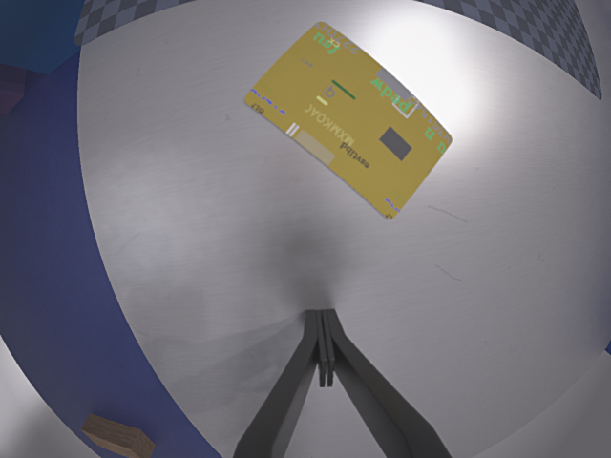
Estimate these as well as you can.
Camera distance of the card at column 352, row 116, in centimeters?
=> 9.6
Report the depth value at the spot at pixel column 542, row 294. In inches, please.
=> 5.2
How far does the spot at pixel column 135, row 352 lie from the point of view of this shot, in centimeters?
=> 115.1
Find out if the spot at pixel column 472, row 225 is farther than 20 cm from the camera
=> No
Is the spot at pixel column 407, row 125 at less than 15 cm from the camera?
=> Yes
